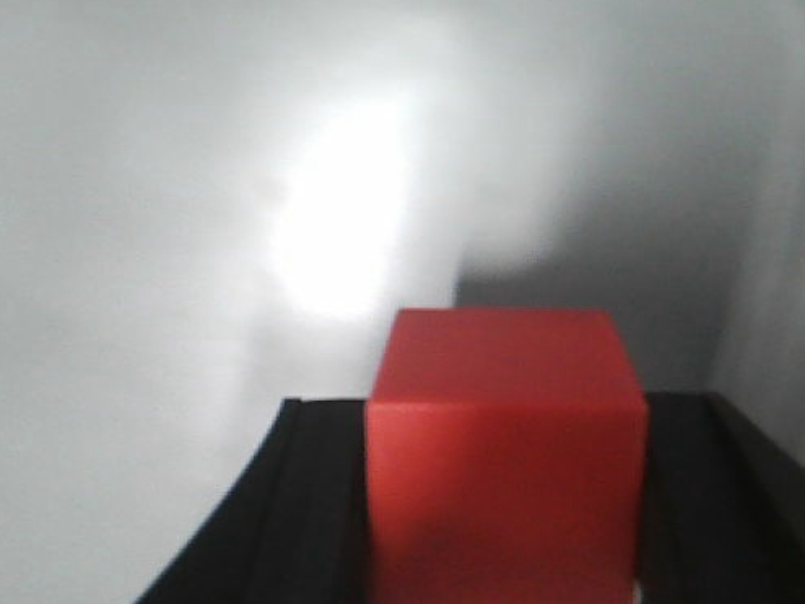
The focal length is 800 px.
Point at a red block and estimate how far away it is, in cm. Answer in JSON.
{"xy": [506, 412], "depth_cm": 9.9}
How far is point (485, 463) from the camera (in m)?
0.100
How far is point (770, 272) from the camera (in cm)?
18.2
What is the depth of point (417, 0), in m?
0.181
